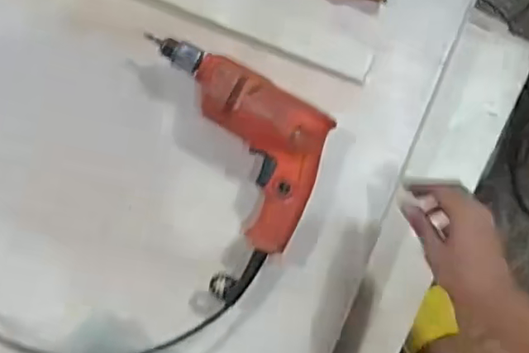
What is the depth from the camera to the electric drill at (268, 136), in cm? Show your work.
Opposite edges: (174, 38), (280, 252)
Actual size across the view ≈ 26.9 cm
Size in the image = √((280 − 174)² + (252 − 38)²) = 239 px
Focal length ≈ 550 px
Distance from the camera = focal length × actual size ÷ size in the image = 550 × 26.9 ÷ 239 = 61.9 cm
